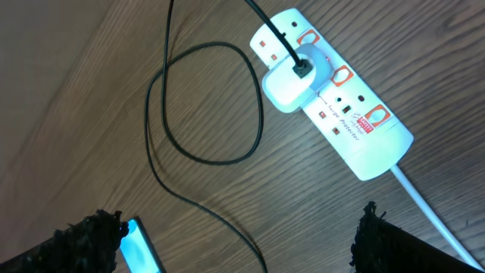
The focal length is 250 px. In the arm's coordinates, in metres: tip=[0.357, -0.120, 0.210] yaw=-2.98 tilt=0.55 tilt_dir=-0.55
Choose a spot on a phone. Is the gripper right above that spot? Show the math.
Phone: pixel (137, 249)
Where the gripper would land: (318, 151)
Gap right in the picture ~ -0.300 m
Gap up in the picture ~ -0.194 m
Picture right, in the arm's axes = (cos(yaw), sin(yaw)) = (cos(-2.98), sin(-2.98)) = (-0.987, -0.161)
Picture up, in the arm's axes = (-sin(yaw), cos(yaw)) = (0.161, -0.987)
Move = gap right * picture right + gap up * picture up = -0.300 * (-0.987, -0.161) + (-0.194) * (0.161, -0.987) = (0.265, 0.240) m
Goal = tip + move = (0.357, -0.120) + (0.265, 0.240) = (0.622, 0.120) m
Length of the move = sqrt(0.265**2 + 0.240**2) = 0.358 m
Lined up (within 0.02 m)? 0.358 >= 0.02, so no
